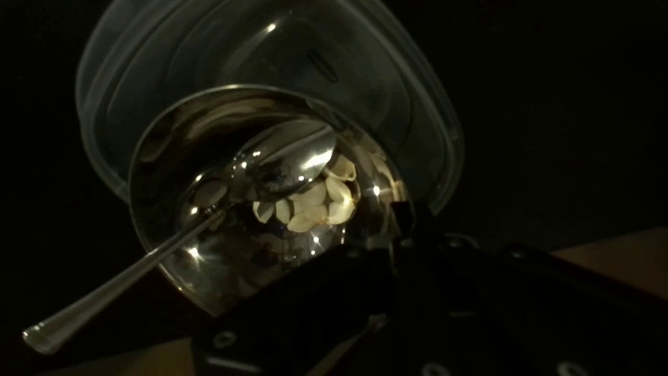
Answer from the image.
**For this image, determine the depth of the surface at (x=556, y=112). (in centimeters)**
25.7 cm

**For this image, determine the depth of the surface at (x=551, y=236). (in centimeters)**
33.0 cm

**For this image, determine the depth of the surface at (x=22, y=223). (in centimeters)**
33.4 cm

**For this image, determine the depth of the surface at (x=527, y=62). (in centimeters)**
23.7 cm

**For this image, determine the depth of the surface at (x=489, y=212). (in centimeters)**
31.4 cm

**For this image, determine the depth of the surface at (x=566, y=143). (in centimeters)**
27.2 cm

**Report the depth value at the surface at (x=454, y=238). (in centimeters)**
13.4 cm

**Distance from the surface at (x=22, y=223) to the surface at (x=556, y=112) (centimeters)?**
43.5 cm

